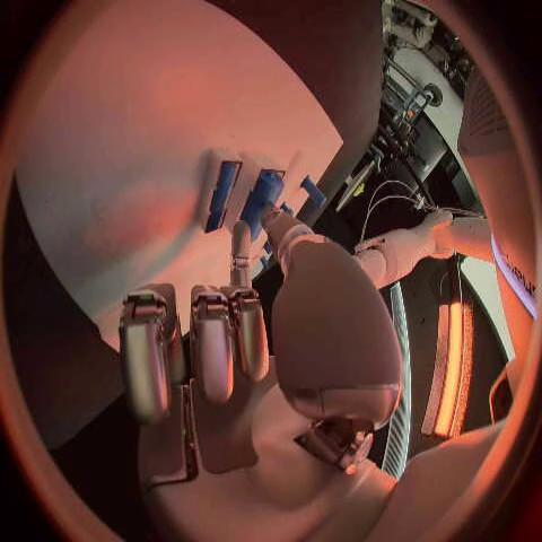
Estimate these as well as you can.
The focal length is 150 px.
How far from the camera would you say pixel (299,184) is in inches? -> Looks like 9.3 inches.
At what distance from the camera does pixel (306,112) appear in inches? -> It's roughly 4.8 inches from the lens.
Less than 1.5 inches from the camera: is that where pixel (233,129) is? (yes/no) -> no
i need the depth for pixel (248,114)
Answer in inches. -> Roughly 3.4 inches.
Range to pixel (213,155) in inches? -> 3.5 inches from the camera.
Give me the depth of pixel (172,195). Answer in inches. -> 3.4 inches or so.
